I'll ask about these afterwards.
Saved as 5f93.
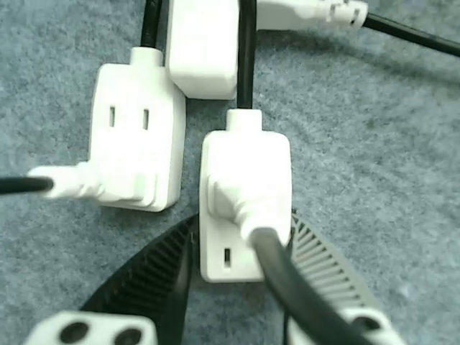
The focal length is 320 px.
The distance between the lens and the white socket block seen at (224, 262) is 4.1 in.
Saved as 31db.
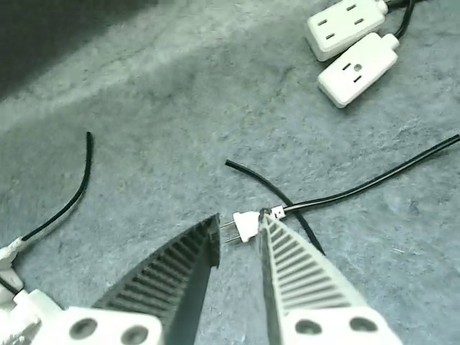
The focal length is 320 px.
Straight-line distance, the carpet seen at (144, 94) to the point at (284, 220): 6.4 in.
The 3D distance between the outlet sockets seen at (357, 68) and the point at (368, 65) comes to 0.3 in.
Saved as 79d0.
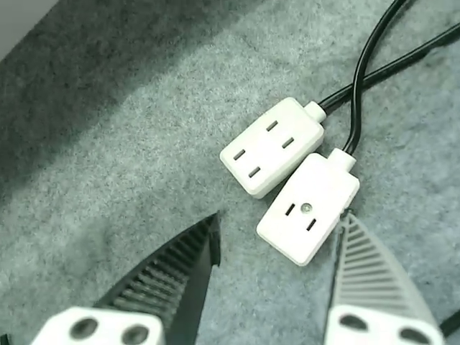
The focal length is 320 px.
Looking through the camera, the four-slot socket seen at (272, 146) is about 6.3 in away.
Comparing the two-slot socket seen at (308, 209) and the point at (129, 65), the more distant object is the point at (129, 65).
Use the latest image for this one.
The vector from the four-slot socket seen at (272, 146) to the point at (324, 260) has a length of 2.5 in.
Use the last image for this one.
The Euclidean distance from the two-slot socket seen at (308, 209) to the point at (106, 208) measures 5.2 in.
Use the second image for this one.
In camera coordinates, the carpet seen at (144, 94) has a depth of 11.3 in.
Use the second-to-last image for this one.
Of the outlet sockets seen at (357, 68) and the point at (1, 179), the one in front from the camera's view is the outlet sockets seen at (357, 68).
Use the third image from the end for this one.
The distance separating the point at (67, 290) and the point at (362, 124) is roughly 5.4 in.
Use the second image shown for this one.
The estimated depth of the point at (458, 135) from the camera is 8.7 in.
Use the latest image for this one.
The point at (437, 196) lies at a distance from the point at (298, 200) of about 2.6 in.
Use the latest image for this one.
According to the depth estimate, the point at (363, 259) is 3.8 in from the camera.
